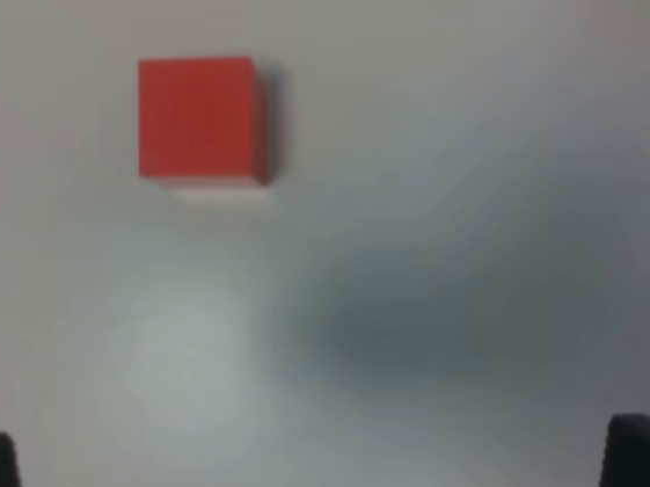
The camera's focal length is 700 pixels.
Required end-effector translation to the red cube? Round it. Spell it out. Answer: Left two centimetres, up four centimetres, forward fifteen centimetres
